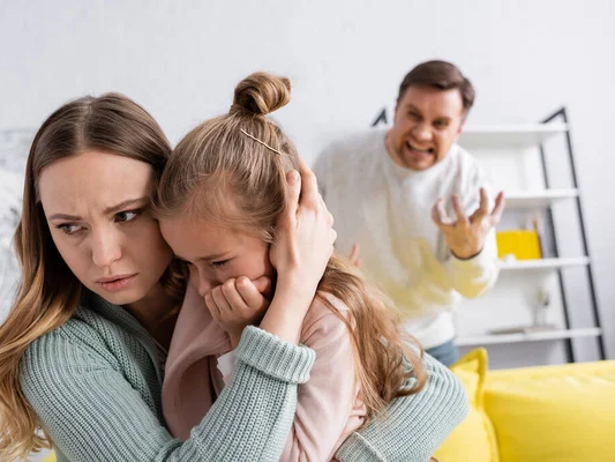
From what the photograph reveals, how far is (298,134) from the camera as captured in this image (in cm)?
382

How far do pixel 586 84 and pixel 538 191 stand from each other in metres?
0.88

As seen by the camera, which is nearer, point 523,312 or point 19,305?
point 19,305

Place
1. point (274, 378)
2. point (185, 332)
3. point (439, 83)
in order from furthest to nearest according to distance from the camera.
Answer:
point (439, 83), point (185, 332), point (274, 378)

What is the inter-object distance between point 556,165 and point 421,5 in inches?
48.5

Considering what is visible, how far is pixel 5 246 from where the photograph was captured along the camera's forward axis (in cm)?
366

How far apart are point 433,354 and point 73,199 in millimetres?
1634

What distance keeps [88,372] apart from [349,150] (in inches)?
63.4

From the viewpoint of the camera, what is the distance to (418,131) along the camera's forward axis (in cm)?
222

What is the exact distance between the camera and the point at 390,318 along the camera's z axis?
3.74 ft

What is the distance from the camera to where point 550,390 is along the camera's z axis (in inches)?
64.0

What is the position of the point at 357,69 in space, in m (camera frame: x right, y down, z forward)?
(0.28, -0.92, 3.90)

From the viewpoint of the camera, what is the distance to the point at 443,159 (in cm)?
237

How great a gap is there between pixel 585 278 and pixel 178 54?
2.66 metres

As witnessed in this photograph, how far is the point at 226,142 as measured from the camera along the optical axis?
3.43ft

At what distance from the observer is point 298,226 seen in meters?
1.04

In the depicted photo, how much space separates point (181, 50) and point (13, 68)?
90 centimetres

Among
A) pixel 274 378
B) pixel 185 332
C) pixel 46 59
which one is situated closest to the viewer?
pixel 274 378

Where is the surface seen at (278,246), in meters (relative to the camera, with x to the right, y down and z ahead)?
(-0.04, 0.02, 1.03)

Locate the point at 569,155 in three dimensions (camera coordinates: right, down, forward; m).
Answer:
(1.44, -0.41, 3.76)

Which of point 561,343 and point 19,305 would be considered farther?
point 561,343

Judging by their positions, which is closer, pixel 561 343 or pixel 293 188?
pixel 293 188

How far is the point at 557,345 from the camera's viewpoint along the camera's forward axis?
3.92m
